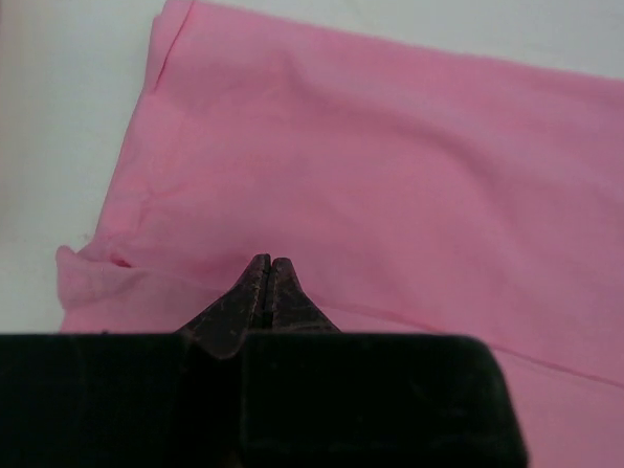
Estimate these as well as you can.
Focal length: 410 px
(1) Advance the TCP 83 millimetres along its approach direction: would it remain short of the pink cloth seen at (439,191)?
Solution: no
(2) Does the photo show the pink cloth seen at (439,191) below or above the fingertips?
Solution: above
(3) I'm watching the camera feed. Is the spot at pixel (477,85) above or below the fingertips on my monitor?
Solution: above
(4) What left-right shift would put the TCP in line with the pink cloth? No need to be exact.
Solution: right: 75 millimetres
